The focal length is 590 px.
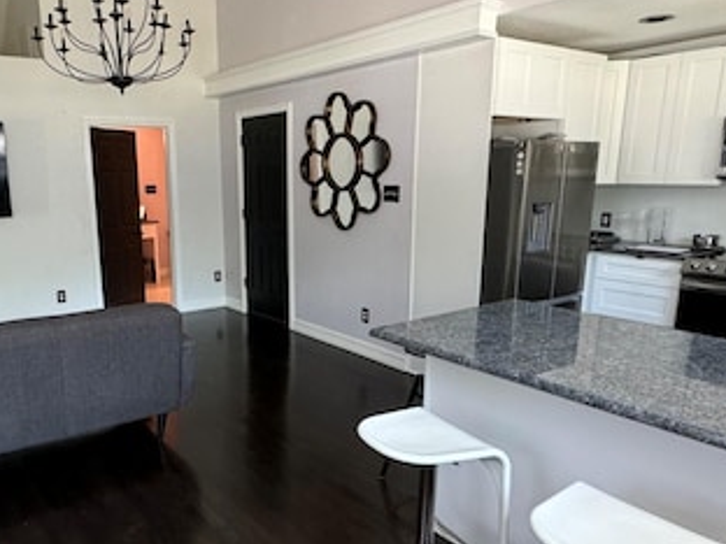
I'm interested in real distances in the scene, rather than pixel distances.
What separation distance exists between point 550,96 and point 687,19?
0.78m

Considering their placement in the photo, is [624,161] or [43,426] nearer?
[43,426]

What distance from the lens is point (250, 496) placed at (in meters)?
2.68

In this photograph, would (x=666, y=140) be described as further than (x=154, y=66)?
No

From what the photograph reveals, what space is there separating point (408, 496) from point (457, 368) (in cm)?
83

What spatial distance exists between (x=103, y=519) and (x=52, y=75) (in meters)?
4.12

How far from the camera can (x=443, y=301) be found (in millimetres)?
4185

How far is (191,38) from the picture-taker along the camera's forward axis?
5.86 meters

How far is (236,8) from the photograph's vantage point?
5.65m

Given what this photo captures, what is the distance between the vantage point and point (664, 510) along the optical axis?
1840 mm

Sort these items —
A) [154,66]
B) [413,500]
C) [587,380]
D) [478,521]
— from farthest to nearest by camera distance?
[154,66], [413,500], [478,521], [587,380]

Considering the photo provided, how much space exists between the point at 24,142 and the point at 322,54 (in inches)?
105

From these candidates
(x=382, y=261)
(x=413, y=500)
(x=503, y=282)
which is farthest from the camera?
(x=382, y=261)

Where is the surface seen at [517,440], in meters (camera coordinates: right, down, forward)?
(0.53, 0.60, 2.18)

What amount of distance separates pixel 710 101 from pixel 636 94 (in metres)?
0.45

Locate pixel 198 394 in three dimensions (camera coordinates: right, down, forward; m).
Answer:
(-1.14, 0.84, 3.87)

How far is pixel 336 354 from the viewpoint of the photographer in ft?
15.9

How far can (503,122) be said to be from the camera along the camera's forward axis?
13.6 ft

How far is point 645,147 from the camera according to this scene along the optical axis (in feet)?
14.6

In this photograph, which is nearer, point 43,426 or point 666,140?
point 43,426

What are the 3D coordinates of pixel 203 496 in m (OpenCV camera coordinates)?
(-0.76, 1.06, 2.65)

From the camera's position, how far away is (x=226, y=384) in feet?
13.4

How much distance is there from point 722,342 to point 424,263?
2240 mm
